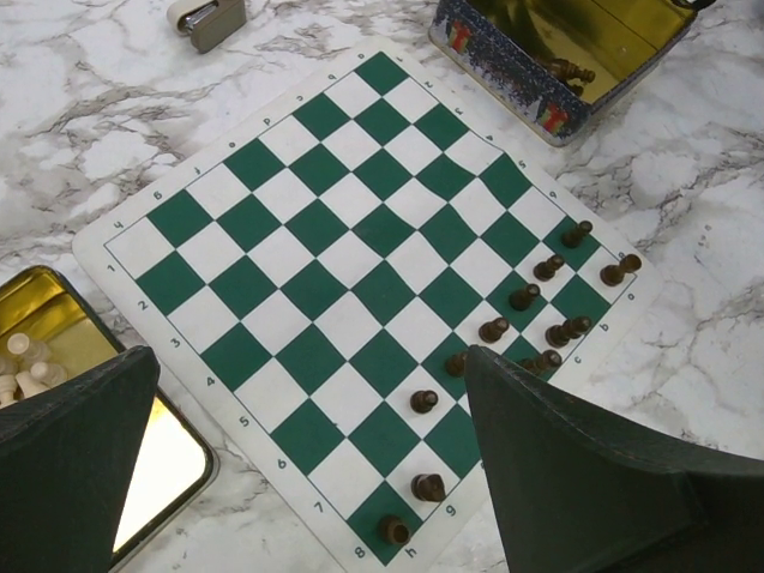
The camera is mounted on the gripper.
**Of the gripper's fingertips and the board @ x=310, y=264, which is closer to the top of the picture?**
the board @ x=310, y=264

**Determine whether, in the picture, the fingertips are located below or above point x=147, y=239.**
below

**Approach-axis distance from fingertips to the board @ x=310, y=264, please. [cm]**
18.7

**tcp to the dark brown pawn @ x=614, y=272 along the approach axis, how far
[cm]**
18.8

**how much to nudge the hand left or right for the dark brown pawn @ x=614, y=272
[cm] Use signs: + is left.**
-22.8

